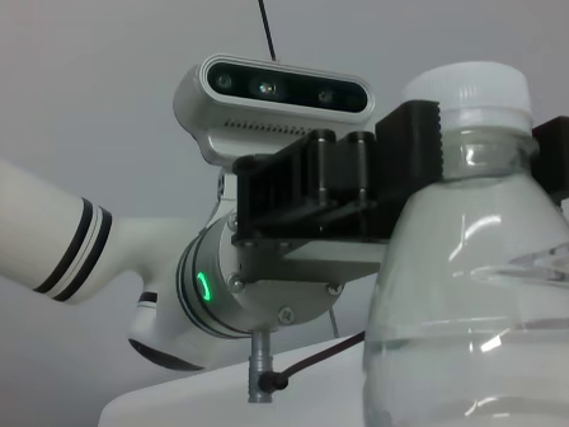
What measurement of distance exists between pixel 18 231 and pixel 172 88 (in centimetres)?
34.9

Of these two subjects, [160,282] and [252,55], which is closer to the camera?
[160,282]

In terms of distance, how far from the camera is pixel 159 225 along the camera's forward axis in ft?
1.430

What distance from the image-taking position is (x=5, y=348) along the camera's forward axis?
2.463 feet

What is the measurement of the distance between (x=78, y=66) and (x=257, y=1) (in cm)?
17.3

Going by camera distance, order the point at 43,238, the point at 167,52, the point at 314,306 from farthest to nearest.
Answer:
the point at 167,52 → the point at 43,238 → the point at 314,306

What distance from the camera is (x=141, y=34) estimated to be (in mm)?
701

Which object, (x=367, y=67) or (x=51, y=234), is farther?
(x=367, y=67)

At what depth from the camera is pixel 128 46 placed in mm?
701

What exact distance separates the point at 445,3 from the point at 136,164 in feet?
1.078

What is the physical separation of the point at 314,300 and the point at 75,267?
141 millimetres

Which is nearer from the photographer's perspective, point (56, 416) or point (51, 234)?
point (51, 234)

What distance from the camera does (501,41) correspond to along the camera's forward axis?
2.409 feet

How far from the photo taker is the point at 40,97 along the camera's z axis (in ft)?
2.300

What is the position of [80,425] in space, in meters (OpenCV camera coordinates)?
(-0.202, 0.210, 0.782)

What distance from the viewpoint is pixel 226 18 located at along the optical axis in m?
0.710

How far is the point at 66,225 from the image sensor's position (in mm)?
403

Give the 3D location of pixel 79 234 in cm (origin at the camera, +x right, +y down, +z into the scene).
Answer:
(-10.7, 1.1, 40.6)

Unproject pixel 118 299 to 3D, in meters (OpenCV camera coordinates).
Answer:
(-0.160, 0.083, 0.754)

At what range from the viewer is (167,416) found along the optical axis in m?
0.709

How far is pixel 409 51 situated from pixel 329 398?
13.10 inches

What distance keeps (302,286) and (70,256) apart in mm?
141

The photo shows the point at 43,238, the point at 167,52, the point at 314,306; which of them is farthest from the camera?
the point at 167,52
